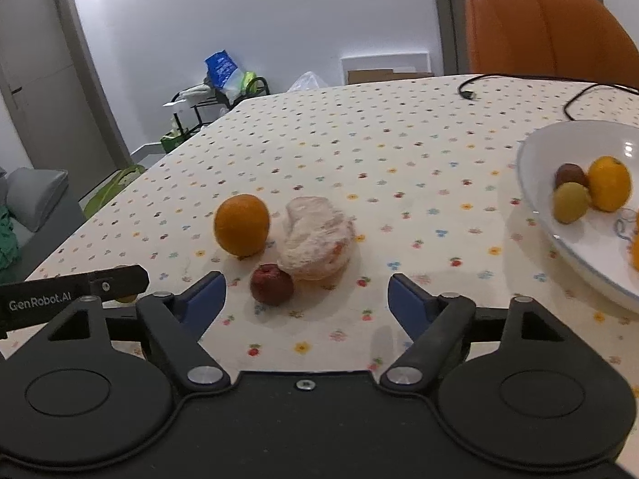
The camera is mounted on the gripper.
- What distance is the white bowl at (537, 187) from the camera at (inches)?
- Roughly 7.3 in.
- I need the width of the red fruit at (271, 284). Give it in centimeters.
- Roughly 2.7 cm.
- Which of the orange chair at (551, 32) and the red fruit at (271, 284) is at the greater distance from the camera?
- The orange chair.
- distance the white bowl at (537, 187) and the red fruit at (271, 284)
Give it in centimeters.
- Roughly 18.1 cm.
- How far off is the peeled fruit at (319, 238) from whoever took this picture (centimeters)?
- Roughly 20.6 cm.
